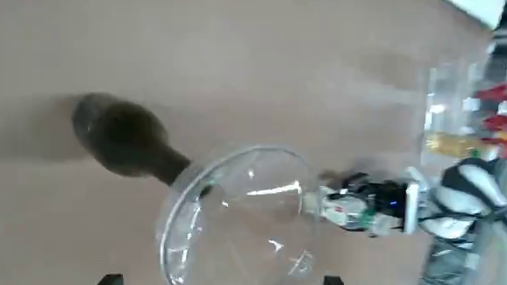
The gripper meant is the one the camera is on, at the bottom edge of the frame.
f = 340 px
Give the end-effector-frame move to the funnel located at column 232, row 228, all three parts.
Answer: 0.0 cm right, 0.7 cm up, 6.0 cm forward
